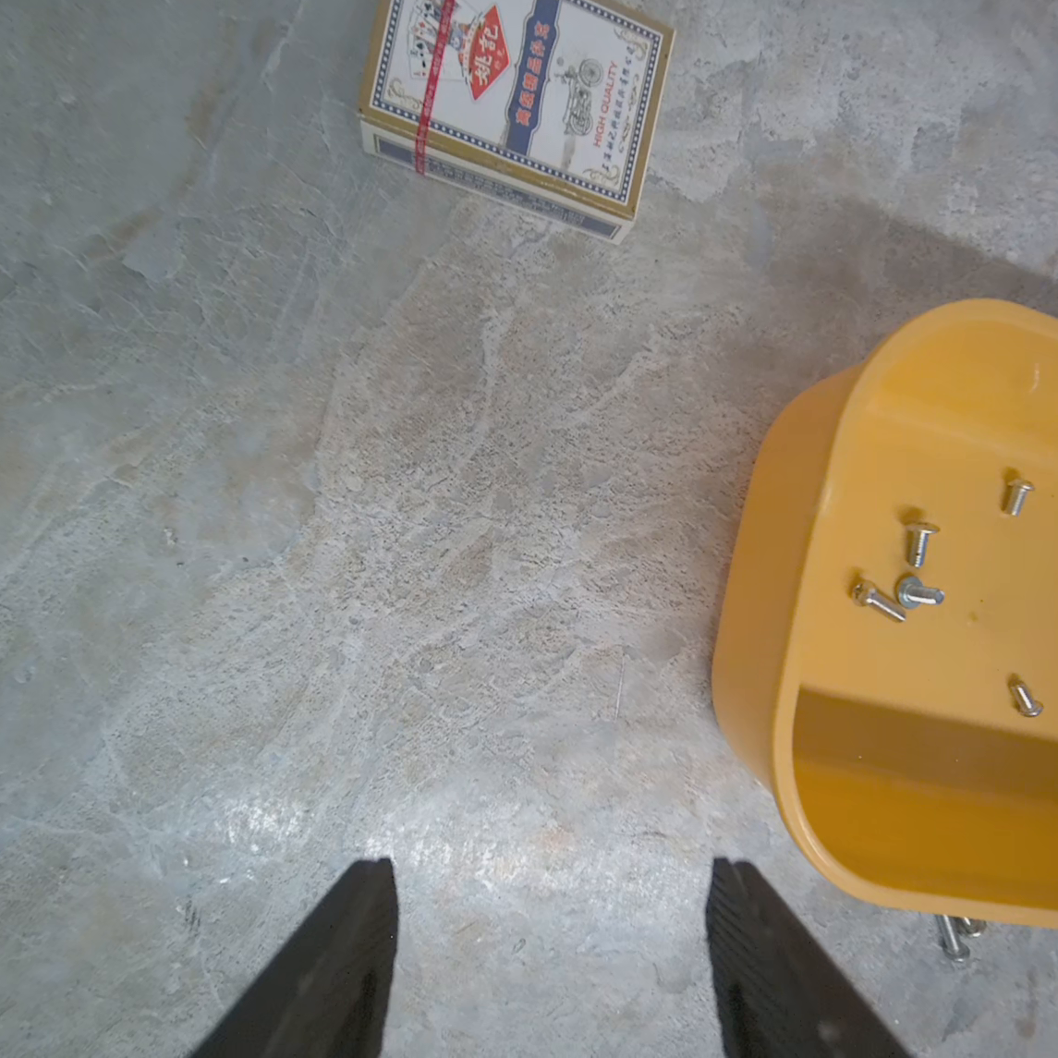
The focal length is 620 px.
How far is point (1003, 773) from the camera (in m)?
0.254
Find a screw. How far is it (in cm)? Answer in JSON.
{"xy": [923, 532], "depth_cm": 23.4}
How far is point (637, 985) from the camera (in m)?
0.228
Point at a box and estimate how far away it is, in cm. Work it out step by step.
Pixel: (547, 74)
Edges: (374, 31), (652, 131)
Span in the image = sqrt((652 - 374)^2 + (131 - 31)^2) = 295 px
Actual span ≈ 8.5 cm
Distance from the camera = focal length * actual span / span in the image = 620 * 8.5 / 295 = 17.9 cm
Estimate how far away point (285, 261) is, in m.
0.192
